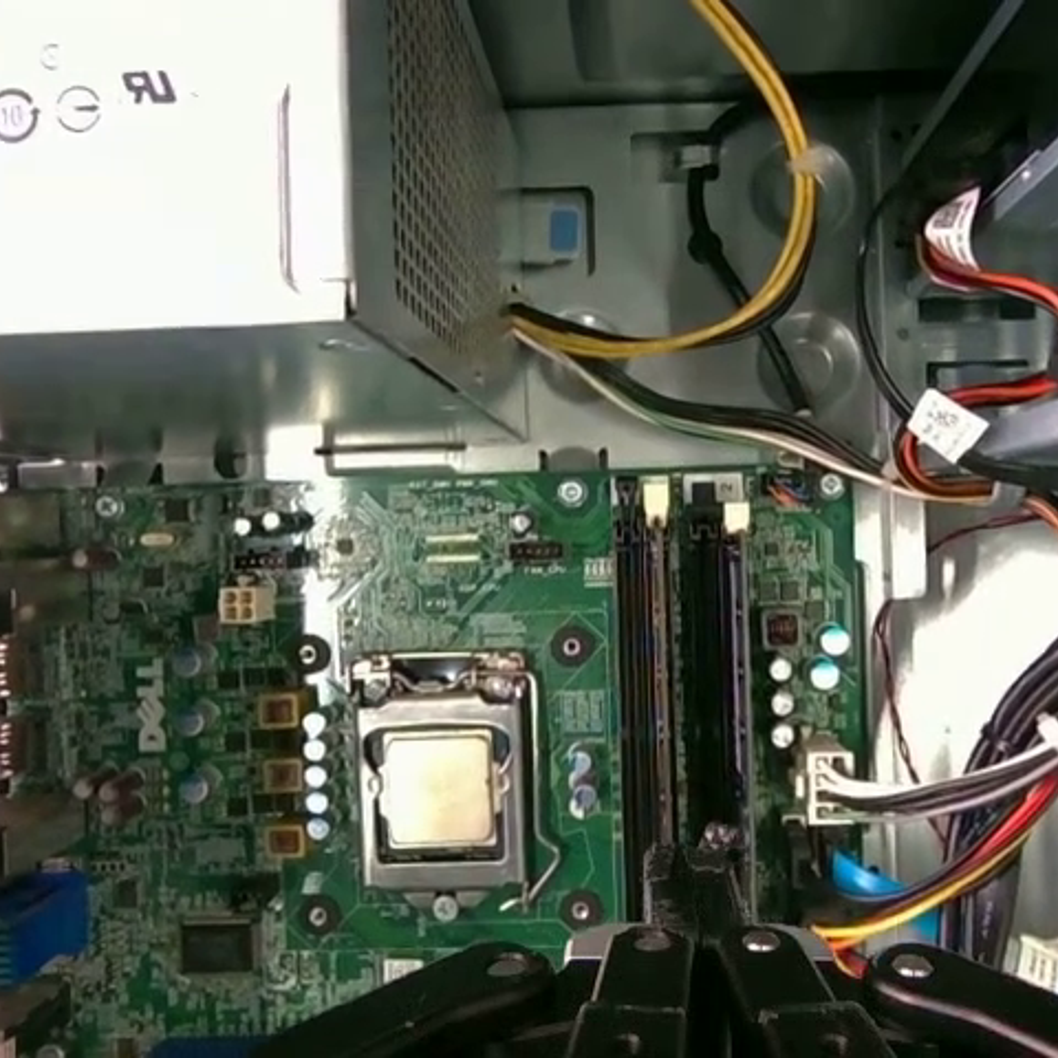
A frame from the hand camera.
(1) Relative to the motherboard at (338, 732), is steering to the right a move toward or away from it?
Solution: away from
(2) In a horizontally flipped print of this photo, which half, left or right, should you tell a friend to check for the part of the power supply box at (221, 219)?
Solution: right
